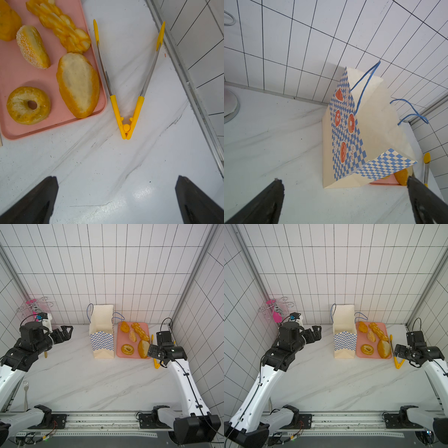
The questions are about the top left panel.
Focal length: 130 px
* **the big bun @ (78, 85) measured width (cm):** 8.7
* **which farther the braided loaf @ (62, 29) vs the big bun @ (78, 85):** braided loaf
